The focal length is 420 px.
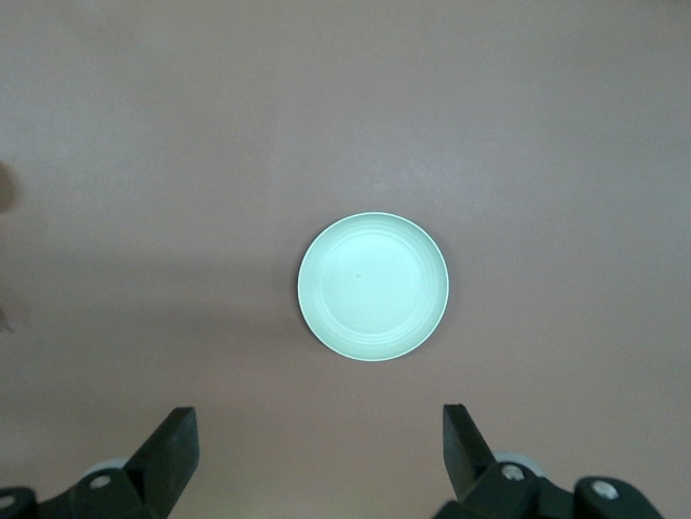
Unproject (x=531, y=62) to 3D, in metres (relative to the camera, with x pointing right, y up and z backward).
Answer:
(0.268, 0.290, -0.604)

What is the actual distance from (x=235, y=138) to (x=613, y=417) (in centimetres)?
73.7

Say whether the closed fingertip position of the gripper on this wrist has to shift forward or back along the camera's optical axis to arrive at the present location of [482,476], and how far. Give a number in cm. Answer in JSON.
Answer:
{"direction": "back", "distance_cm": 5.4}

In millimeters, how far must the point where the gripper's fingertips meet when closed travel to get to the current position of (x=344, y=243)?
474

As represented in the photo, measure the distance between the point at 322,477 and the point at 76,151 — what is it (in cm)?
63.4

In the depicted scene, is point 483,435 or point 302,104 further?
point 483,435

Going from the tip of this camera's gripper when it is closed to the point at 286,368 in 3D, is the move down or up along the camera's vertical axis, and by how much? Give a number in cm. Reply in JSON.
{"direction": "down", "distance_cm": 10.8}

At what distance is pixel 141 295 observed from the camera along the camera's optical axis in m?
0.64

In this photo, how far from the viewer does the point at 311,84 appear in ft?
1.99

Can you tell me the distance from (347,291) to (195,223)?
0.25 metres

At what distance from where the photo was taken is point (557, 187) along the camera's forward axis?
2.050 ft

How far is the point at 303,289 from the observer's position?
625 mm

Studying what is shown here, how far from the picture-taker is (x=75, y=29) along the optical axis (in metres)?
0.60

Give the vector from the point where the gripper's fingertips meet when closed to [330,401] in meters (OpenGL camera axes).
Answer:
(-0.016, -0.163, -0.500)

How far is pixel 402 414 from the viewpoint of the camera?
0.67 m

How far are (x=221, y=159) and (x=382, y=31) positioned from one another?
298mm

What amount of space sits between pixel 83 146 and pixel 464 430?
68.8 cm

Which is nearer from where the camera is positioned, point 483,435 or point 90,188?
point 90,188

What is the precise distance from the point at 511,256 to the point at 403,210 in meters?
0.18

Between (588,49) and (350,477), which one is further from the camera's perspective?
(350,477)

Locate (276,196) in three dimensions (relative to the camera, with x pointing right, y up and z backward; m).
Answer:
(-0.106, 0.097, -0.626)

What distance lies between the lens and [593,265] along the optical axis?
63.8 cm

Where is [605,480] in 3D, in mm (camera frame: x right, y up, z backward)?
(61, -52, -99)

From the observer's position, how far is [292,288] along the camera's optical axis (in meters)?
0.64

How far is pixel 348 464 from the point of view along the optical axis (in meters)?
0.68
